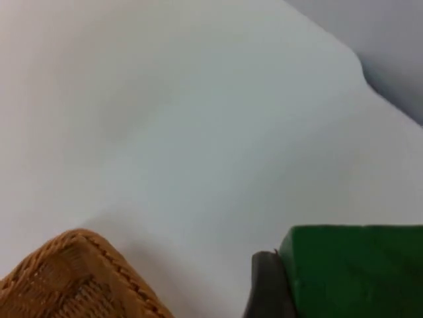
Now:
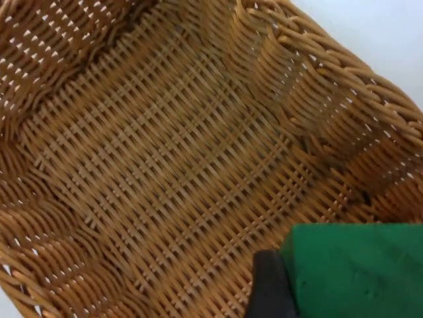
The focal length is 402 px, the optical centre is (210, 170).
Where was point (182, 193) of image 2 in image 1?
out of view
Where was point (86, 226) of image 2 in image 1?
out of view
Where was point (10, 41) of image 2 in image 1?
out of view
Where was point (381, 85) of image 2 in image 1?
out of view
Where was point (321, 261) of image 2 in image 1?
moved
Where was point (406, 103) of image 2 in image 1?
out of view
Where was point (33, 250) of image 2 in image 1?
out of view
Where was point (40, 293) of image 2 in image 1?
out of view
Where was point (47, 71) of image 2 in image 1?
out of view
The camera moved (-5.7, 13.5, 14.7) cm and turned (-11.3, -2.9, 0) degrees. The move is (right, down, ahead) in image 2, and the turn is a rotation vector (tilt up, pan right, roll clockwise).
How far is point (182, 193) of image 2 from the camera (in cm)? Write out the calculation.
Match in image 1: out of view, so can't triangulate
Depth: about 24.4 cm
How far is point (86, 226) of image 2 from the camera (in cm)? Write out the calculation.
Match in image 1: out of view, so can't triangulate
Depth: about 24.6 cm
